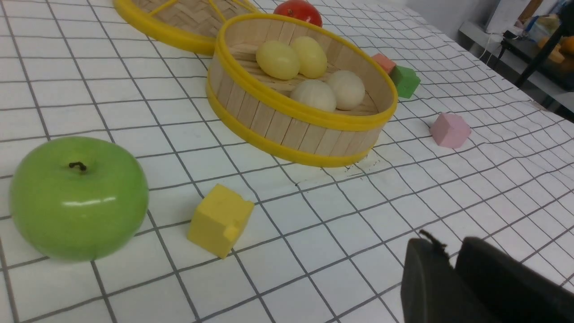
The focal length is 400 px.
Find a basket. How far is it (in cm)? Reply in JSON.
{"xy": [314, 137], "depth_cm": 40.5}
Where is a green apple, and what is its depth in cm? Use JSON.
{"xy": [78, 186], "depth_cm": 23.3}
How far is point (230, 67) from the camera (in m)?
0.41
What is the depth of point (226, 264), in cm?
30.8
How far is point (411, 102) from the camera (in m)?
0.63
